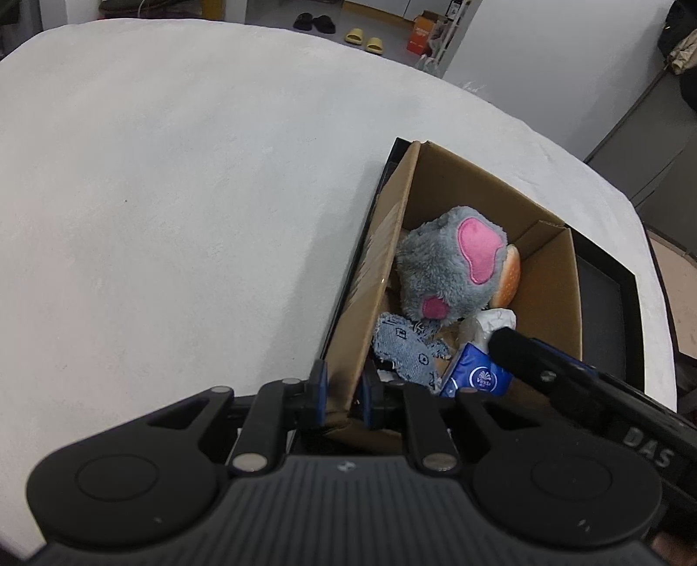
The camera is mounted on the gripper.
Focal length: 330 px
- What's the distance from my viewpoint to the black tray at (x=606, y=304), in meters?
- Looks like 0.348 meters.
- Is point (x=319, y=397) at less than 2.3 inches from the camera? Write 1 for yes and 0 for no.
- 0
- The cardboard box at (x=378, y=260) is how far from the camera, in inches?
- Depth: 6.8 inches.
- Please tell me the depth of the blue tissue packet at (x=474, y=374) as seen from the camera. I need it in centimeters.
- Looks like 21.9 centimeters.
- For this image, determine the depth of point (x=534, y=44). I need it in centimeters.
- Its depth is about 94.7 centimeters.
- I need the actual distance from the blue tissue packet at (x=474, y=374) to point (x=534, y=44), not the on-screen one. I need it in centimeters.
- About 155.3 centimeters apart.
